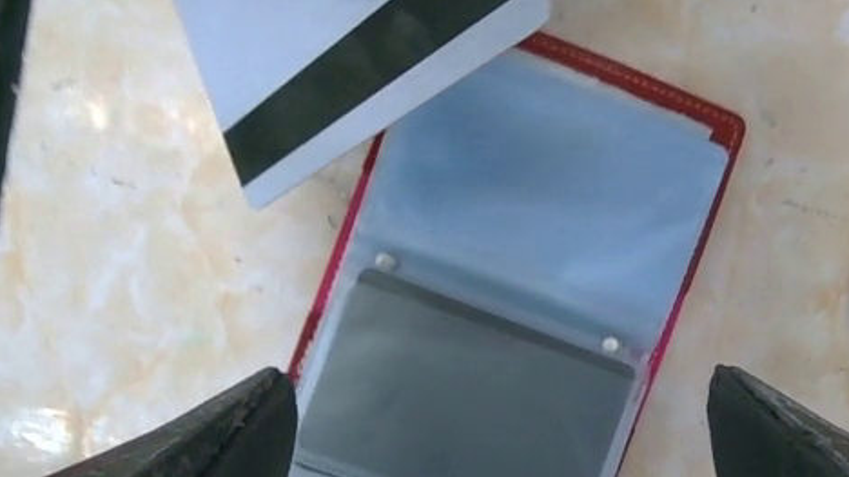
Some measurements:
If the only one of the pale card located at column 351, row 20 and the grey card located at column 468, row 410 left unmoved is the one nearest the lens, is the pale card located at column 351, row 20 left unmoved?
yes
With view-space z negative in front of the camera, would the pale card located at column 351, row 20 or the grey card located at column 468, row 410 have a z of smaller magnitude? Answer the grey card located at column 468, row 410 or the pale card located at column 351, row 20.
the pale card
